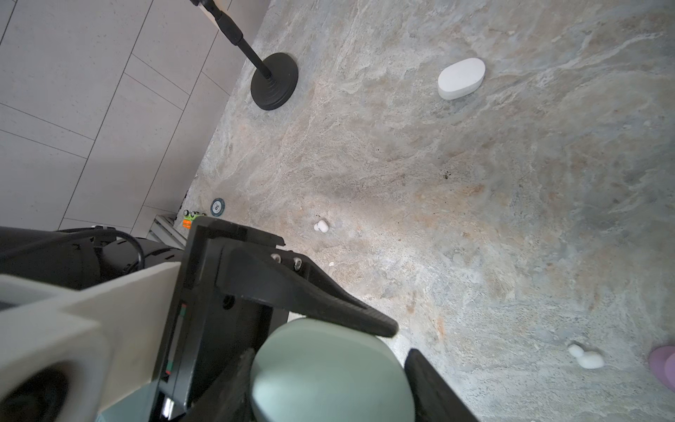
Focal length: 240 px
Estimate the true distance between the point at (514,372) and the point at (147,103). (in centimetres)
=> 78.4
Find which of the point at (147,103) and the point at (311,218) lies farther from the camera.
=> point at (147,103)
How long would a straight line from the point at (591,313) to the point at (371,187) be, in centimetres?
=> 29.9
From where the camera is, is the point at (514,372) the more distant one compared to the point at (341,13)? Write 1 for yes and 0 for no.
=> 0
